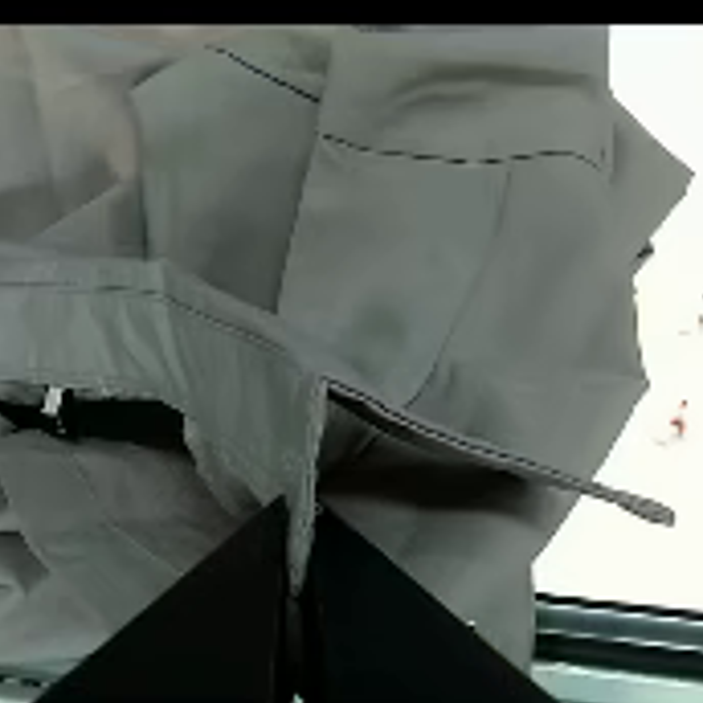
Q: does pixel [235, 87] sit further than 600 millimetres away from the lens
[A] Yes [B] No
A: [B] No
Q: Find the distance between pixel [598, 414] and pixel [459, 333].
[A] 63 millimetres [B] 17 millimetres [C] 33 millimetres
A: [A] 63 millimetres
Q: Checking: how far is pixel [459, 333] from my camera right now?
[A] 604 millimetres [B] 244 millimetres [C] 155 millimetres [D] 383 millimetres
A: [D] 383 millimetres
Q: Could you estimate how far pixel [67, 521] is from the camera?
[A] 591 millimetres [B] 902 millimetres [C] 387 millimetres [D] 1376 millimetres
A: [C] 387 millimetres
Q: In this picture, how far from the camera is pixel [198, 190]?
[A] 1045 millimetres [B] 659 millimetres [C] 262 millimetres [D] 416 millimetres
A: [D] 416 millimetres
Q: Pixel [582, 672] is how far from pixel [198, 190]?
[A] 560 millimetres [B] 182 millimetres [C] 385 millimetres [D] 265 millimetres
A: [D] 265 millimetres
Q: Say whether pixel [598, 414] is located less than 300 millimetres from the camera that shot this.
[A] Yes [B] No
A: [B] No
